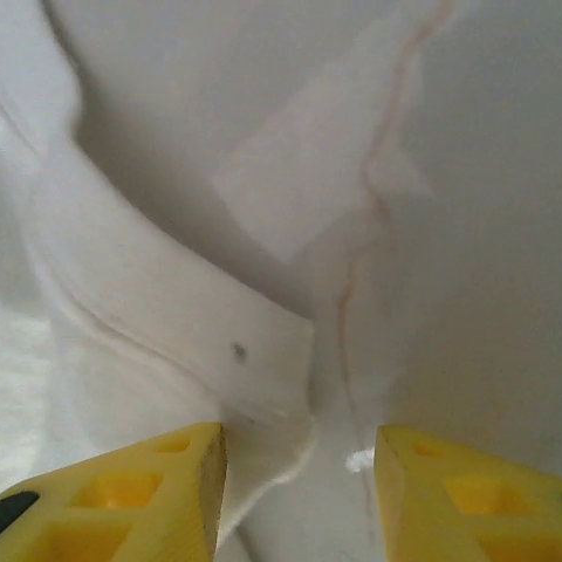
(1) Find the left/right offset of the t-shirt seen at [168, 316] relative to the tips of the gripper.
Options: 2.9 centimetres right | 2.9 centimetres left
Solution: 2.9 centimetres left
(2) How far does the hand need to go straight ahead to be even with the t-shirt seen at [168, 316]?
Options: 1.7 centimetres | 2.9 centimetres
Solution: 1.7 centimetres
